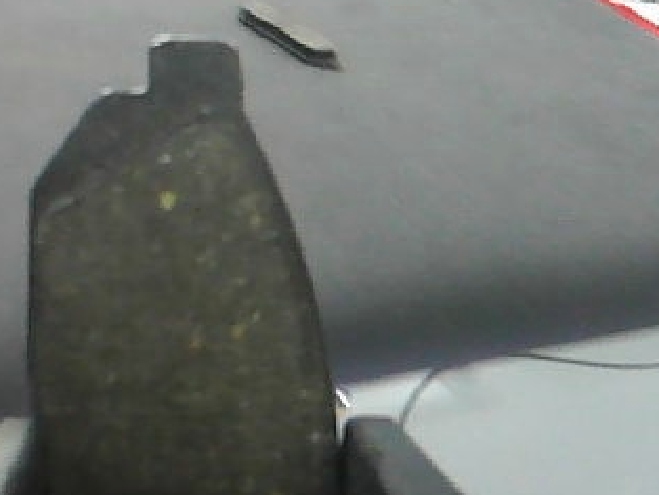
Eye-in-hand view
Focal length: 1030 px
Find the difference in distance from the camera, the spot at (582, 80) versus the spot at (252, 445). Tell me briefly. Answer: 822mm farther.
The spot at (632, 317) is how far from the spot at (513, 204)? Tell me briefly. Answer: Somewhere around 111mm.
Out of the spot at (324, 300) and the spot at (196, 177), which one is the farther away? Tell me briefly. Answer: The spot at (324, 300) is further away.
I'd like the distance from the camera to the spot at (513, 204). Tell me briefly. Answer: The camera is 735mm from the spot at (513, 204).
